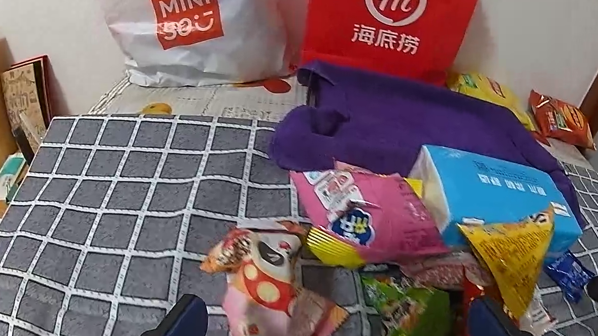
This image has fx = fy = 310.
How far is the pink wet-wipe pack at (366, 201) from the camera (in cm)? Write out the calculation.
Physical span ≈ 6.2 cm
Edge pixels: (361, 168), (377, 262)
Span in pixels = √((377 - 361)² + (262 - 168)²) = 95 px
Distance from the camera = focal length × physical span / span in pixels = 310 × 6.2 / 95 = 20.2 cm
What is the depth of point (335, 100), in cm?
38.3
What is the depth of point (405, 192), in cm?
19.4
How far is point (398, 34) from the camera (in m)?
0.39
